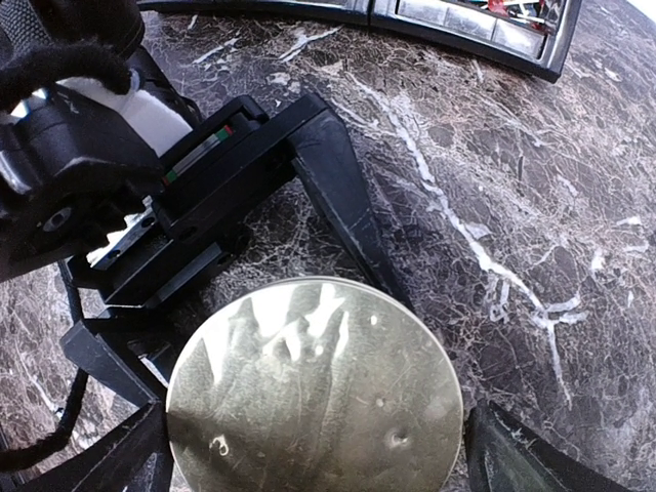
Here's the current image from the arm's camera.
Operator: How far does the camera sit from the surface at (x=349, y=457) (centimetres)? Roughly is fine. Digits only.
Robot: 8
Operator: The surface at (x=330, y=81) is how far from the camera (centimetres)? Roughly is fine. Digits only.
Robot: 21
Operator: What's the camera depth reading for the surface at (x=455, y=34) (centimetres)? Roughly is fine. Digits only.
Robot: 17
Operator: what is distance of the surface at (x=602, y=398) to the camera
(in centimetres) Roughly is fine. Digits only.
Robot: 13
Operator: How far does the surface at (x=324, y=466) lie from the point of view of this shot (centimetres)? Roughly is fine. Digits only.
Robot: 8
